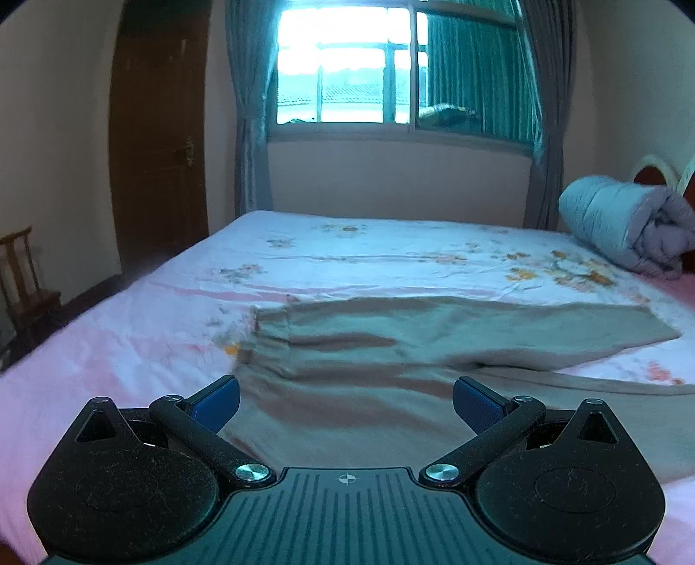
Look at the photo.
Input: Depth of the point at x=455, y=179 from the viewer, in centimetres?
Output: It's about 155.9 cm away.
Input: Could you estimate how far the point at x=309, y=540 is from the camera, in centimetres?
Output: About 4.4 cm.
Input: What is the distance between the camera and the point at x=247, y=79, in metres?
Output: The depth is 1.278 m.
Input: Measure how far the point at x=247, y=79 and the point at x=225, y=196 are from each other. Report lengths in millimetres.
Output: Approximately 649 mm.
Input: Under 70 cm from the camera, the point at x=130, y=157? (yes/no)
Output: No.
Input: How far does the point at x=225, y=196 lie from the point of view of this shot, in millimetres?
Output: Looks like 1627 mm.
